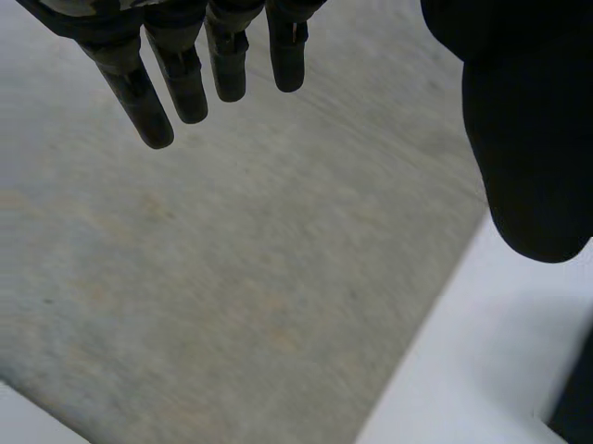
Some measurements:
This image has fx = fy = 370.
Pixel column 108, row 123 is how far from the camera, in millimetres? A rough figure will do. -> 528 mm
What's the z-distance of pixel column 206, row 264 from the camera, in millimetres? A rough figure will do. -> 509 mm
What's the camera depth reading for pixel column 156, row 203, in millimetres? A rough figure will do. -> 518 mm
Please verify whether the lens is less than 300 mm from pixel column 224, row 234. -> no
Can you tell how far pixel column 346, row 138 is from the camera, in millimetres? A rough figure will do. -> 506 mm
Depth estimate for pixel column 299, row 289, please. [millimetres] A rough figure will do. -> 499 mm
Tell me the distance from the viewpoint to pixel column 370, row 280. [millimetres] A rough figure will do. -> 494 mm
